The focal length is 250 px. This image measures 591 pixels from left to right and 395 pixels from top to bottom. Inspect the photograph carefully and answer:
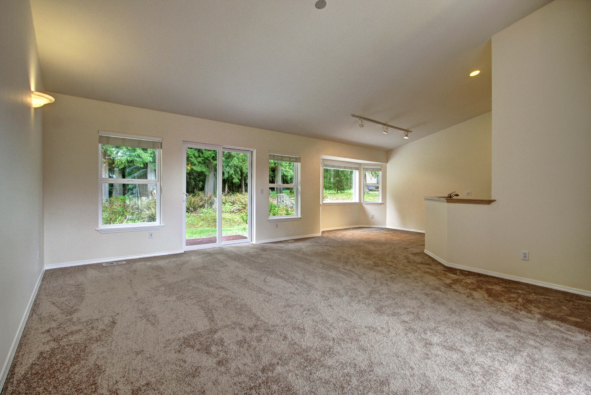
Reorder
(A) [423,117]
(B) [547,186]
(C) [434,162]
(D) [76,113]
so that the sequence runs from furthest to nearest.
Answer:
(C) [434,162] → (A) [423,117] → (D) [76,113] → (B) [547,186]

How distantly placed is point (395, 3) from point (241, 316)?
3.32 m

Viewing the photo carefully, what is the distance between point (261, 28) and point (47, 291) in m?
3.72

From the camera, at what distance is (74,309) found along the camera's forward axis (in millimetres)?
2344

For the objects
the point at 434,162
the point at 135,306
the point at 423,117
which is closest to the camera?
the point at 135,306

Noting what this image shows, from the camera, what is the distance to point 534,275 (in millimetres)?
2988

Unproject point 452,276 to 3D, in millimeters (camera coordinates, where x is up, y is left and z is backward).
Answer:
(-1045, -2079, -3285)

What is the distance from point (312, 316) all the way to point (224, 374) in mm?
928

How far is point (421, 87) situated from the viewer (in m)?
4.17

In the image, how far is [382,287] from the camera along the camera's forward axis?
288 centimetres

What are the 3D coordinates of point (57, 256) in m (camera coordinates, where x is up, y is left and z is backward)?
(-0.86, 3.46, -3.60)

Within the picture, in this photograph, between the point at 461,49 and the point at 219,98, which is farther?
the point at 219,98

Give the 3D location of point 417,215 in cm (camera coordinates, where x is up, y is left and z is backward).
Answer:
(-54, -360, -729)

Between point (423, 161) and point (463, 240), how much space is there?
411cm

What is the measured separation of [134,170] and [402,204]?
7.07 meters

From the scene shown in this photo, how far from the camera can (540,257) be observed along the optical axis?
295 centimetres

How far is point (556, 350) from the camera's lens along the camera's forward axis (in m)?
1.72

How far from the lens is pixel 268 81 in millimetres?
3658

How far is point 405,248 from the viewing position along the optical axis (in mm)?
5035

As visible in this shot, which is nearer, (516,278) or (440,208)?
(516,278)

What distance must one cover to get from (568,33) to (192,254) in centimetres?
590

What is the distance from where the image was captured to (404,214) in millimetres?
7688

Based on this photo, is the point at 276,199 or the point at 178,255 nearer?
the point at 178,255
